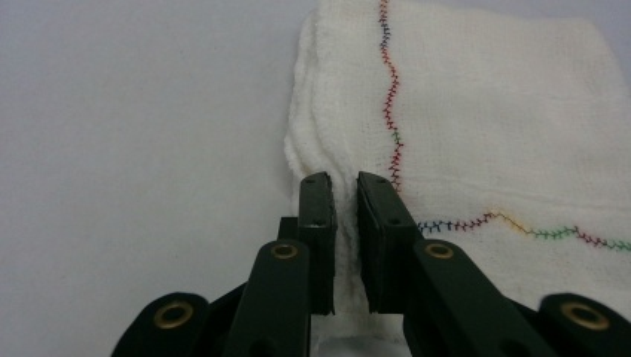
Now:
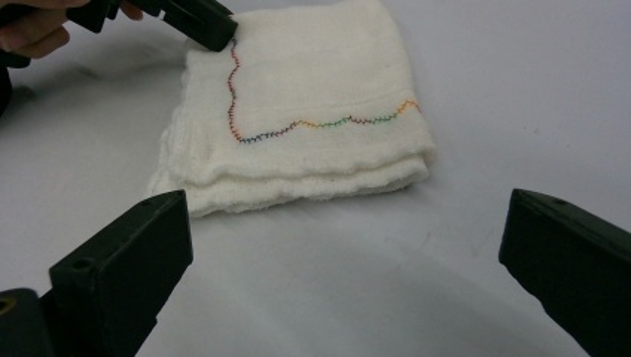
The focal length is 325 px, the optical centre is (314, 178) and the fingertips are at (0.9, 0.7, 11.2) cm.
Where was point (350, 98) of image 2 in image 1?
[574, 196]
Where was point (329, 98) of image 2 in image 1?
[542, 187]
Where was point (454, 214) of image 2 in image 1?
out of view
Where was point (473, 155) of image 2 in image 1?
out of view
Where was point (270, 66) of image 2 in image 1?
[447, 101]
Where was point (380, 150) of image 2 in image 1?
[627, 302]
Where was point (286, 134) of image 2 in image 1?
[479, 231]
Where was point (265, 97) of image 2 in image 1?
[446, 157]
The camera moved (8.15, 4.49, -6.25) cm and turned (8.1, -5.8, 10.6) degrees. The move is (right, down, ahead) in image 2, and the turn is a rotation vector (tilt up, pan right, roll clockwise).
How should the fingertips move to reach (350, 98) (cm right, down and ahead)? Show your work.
Match in image 1: (574, 196)
Lens distortion: small
Without the rotation = (574, 196) rotated by (-8.1, 5.8, -10.6) degrees = (638, 190)
Parallax in x = 638 - 350 = 288 px
Pixels from centre = 638 - 314 = 324 px
Depth = (focal length · move right - pixels from centre · move ahead) / parallax = (325 · 8.15 - 324 · (-6.25)) / 288 = (2648.75 - (-2025)) / 288 = 4673.75 / 288 = 16.2 cm
Right of the camera = (x - centre x) · depth / focal length = (350 - 314) · 16.2 / 325 = 1.8 cm
Down from the camera = (y - centre y) · depth / focal length = (98 - 178) · 16.2 / 325 = -4.0 cm
From the fingertips = (right, down, depth) - fingertips = (1.8, -4.0, 16.2) - (0.9, 0.7, 11.2) = (0.9, -4.7, 5.0) cm
Would the fingertips close on that exact spot? no
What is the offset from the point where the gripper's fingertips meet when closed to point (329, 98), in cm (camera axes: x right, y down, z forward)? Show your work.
Match in image 1: (542, 187)
Lens distortion: small
Without the rotation = (542, 187) rotated by (-8.1, 5.8, -10.6) degrees = (598, 187)
Parallax in x = 598 - 329 = 269 px
Pixels from centre = 598 - 314 = 284 px
Depth = (focal length · move right - pixels from centre · move ahead) / parallax = (325 · 8.15 - 284 · (-6.25)) / 269 = (2648.75 - (-1775)) / 269 = 4423.75 / 269 = 16.4 cm
Right of the camera = (x - centre x) · depth / focal length = (329 - 314) · 16.4 / 325 = 0.8 cm
Down from the camera = (y - centre y) · depth / focal length = (98 - 178) · 16.4 / 325 = -4.0 cm
From the fingertips = (right, down, depth) - fingertips = (0.8, -4.0, 16.4) - (0.9, 0.7, 11.2) = (-0.1, -4.7, 5.2) cm
Would the fingertips close on that exact spot? no
